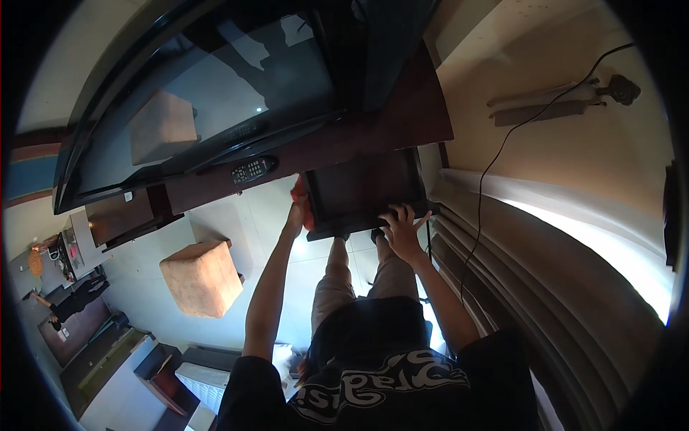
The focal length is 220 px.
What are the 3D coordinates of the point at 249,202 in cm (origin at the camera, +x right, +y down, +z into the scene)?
(-61.5, -8.9, 133.9)

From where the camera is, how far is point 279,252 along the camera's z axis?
508mm

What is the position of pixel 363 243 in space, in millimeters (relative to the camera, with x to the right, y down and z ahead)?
(121, 164, 1355)

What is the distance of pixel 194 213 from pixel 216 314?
0.809 meters

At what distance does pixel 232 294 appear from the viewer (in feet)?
4.135

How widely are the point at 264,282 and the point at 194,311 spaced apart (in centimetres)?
113.5

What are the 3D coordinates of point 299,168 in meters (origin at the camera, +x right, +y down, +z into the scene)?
(-0.120, -0.131, 0.579)

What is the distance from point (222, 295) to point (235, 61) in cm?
125.4

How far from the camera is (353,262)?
1.408m

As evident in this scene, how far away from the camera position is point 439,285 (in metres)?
0.458

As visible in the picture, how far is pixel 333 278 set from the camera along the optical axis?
77.0 cm

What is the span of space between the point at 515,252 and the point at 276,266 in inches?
22.80

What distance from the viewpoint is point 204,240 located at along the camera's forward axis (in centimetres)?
151.4

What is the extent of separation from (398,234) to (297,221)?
26.4 cm

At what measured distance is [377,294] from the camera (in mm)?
701

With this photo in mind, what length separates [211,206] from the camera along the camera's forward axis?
1370 millimetres

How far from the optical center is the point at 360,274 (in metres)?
1.408

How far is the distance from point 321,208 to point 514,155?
2.221 feet
